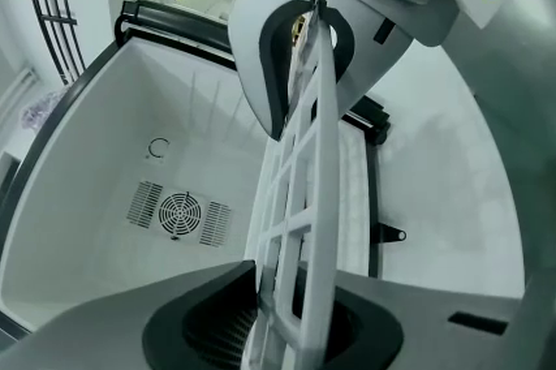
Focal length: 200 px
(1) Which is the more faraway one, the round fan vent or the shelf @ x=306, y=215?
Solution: The round fan vent
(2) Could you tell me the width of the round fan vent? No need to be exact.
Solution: 8 centimeters
